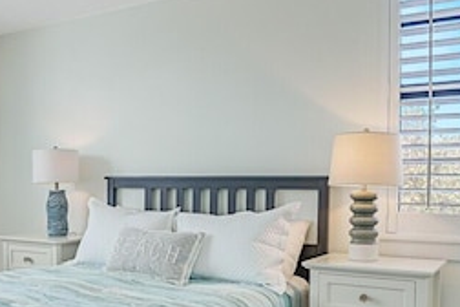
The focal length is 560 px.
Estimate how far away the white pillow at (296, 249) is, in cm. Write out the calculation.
Edges: (296, 220), (288, 279)
Real span ≈ 36.0 cm
Span in the image = √((296 − 288)² + (279 − 220)²) = 60 px
Distance from the camera = focal length × real span ÷ span in the image = 560 × 36.0 ÷ 60 = 336.0 cm
